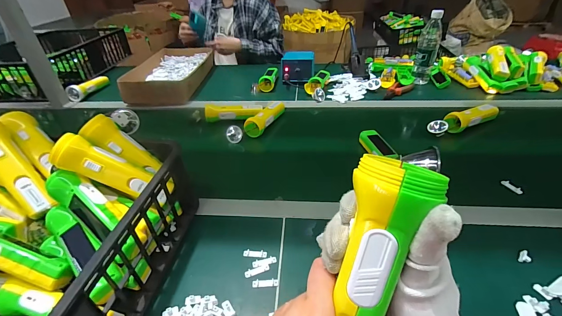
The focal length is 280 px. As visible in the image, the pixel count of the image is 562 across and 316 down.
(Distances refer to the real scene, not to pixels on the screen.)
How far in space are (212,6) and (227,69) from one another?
0.309 meters

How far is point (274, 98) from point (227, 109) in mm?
213

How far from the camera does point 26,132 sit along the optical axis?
0.459m

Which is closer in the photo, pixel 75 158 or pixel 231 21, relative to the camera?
pixel 75 158

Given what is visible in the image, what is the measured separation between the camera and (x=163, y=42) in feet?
7.703

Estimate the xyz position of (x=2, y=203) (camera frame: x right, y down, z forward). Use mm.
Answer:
(-430, 71, 427)

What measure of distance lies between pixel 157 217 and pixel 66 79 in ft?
3.109

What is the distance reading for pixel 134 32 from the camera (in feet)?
7.284

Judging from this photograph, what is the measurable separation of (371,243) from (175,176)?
1.208 ft

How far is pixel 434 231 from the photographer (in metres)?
0.141

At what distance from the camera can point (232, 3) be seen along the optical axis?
1219 mm

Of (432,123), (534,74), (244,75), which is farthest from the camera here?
(244,75)

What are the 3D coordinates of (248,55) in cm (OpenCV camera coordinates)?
(-14.4, -45.9, 123.7)

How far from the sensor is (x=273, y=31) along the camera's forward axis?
48.77 inches

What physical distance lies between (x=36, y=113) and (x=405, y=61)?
138.3 cm

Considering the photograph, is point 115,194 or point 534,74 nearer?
point 115,194

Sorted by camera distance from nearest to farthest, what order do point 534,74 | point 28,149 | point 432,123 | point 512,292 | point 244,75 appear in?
point 512,292
point 28,149
point 432,123
point 534,74
point 244,75

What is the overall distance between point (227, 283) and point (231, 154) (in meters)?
0.389

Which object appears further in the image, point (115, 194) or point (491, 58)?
point (491, 58)

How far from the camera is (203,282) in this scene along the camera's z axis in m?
0.407

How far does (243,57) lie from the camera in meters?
1.246

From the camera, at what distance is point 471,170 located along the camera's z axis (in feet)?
2.323

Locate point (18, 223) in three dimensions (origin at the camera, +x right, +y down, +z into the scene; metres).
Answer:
(-0.390, 0.098, 0.410)
